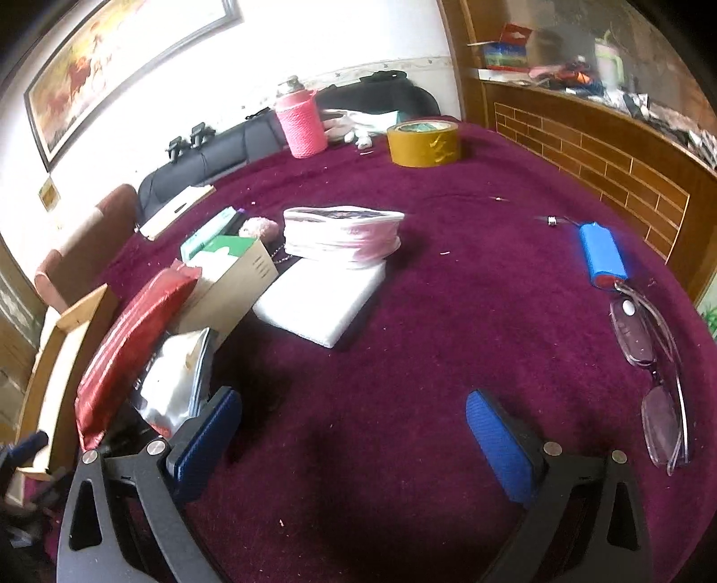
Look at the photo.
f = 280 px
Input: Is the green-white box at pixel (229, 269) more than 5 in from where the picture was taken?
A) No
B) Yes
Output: B
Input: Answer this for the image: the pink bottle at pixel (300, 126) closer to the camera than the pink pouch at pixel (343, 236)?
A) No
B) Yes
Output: A
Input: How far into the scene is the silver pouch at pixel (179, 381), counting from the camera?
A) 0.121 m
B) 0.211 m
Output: A
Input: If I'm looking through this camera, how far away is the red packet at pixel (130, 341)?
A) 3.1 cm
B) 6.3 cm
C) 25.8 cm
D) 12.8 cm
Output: D
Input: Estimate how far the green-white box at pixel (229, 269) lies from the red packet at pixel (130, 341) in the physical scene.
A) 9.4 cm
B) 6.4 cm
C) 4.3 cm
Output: A
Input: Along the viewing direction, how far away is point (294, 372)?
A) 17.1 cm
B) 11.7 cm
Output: A
